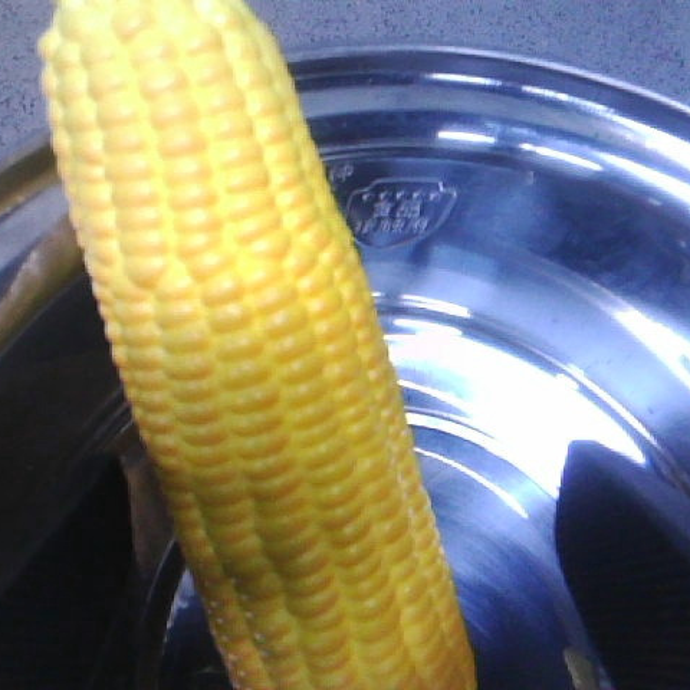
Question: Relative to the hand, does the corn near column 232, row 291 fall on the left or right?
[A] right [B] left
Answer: [B]

